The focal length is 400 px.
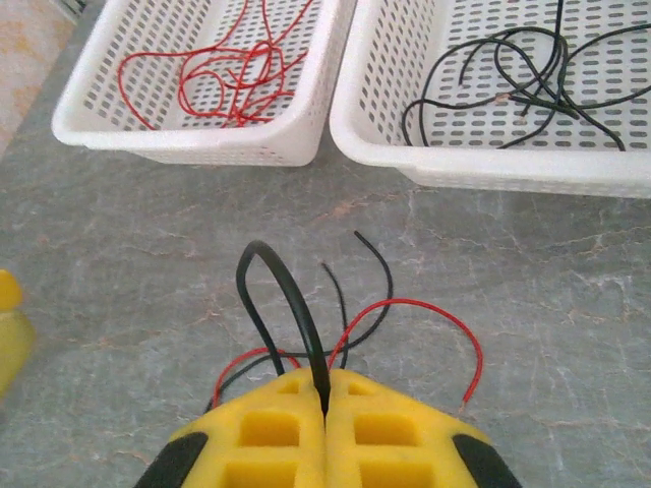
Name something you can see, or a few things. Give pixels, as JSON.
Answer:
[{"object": "black cable", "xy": [281, 270]}]

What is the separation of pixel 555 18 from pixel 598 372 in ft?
0.952

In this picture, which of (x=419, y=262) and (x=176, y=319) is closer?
(x=419, y=262)

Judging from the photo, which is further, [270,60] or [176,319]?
[270,60]

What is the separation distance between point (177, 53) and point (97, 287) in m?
0.281

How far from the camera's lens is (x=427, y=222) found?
0.323 m

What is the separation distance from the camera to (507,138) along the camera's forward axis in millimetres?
317

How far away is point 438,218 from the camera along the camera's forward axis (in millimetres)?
321

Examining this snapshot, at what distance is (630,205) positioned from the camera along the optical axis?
0.277m

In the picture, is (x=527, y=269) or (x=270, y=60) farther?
(x=270, y=60)

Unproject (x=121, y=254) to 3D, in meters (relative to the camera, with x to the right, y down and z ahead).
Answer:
(-0.223, 0.015, 0.424)

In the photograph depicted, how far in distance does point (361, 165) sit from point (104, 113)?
0.868 feet

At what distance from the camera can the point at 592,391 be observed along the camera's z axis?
248mm

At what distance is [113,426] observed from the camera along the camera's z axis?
1.160ft

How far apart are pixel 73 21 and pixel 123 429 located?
2.322 ft

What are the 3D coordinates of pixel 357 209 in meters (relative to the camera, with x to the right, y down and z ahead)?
(0.024, -0.027, 0.348)

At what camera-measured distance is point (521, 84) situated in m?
0.331

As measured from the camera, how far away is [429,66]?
14.25 inches
